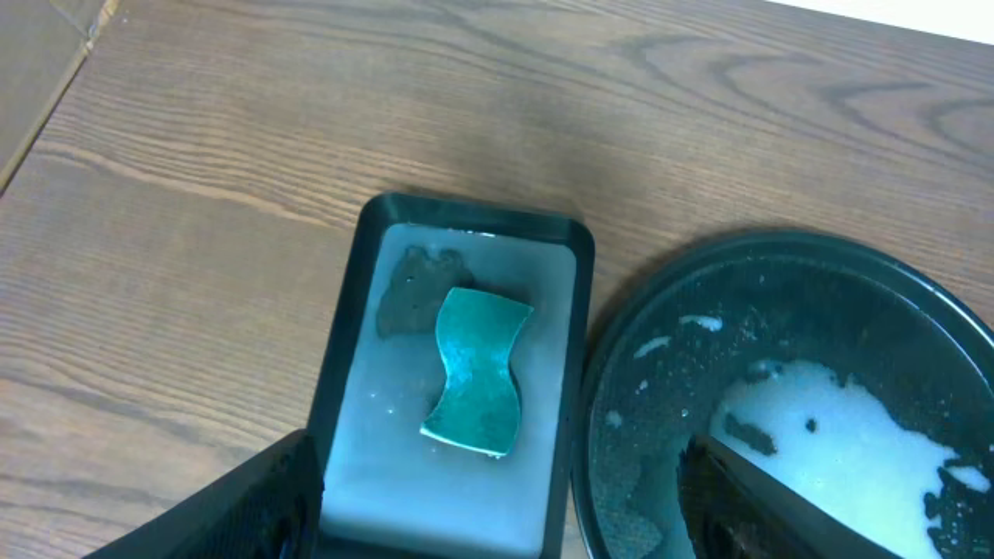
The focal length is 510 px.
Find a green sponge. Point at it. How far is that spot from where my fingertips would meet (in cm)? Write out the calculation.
Where the fingertips would meet: pixel (494, 458), depth ≈ 9.5 cm
Green sponge: pixel (474, 420), depth ≈ 36.2 cm
Forward = object depth − fingertip depth = 36.2 − 9.5 = 26.7 cm
Right of the fingertips ≈ -1.7 cm
Down from the fingertips ≈ 6.7 cm
Total distance = √(forward² + right² + down²) = √(26.7² + (-1.7)² + 6.7²) = 27.6 cm
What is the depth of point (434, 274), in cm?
42.3
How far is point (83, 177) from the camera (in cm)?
45.5
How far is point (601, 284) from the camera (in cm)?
42.4
